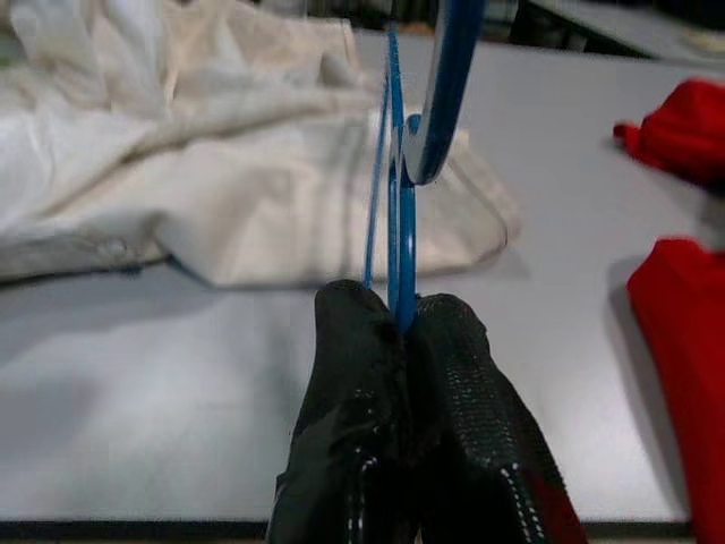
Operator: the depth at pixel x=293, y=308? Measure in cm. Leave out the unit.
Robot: 22.1
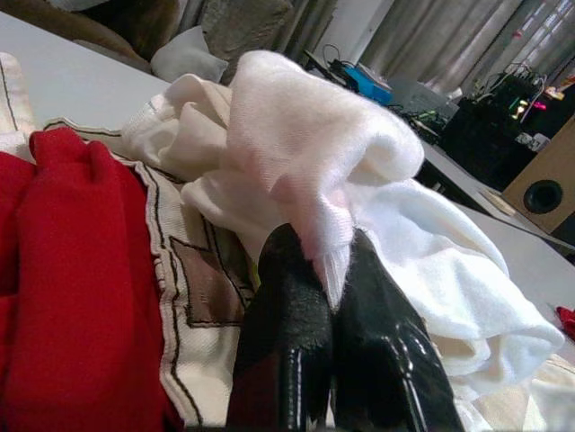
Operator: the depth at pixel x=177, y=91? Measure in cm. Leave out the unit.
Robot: 21.4
